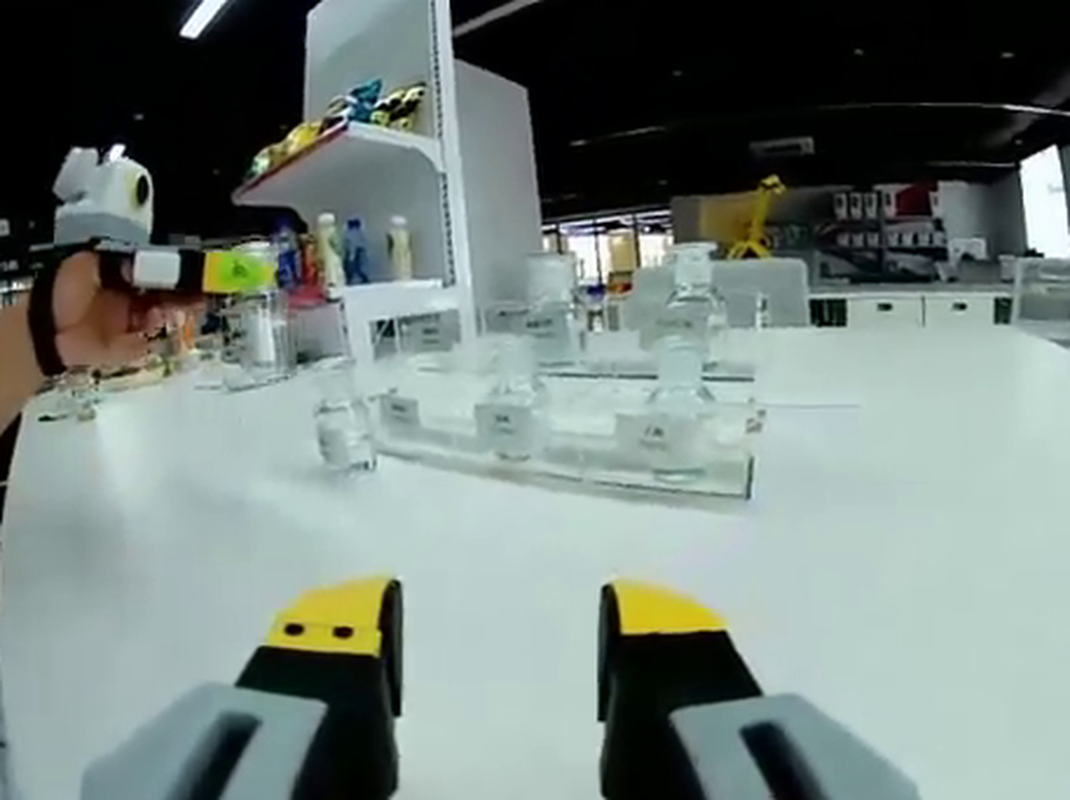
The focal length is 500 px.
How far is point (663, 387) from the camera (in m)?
0.308
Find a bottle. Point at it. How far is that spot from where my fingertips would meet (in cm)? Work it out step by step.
Where the fingertips would meet: pixel (545, 549), depth ≈ 12.8 cm
Bottle: pixel (347, 438), depth ≈ 36.2 cm
Forward = object depth - fingertip depth = 36.2 - 12.8 = 23.4 cm
Right of the fingertips ≈ -13.2 cm
Down from the fingertips ≈ 1.4 cm
Straight-line distance = sqrt(forward^2 + right^2 + down^2) = sqrt(23.4^2 + (-13.2)^2 + 1.4^2) = 26.9 cm
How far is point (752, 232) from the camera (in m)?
2.329
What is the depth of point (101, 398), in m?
0.820
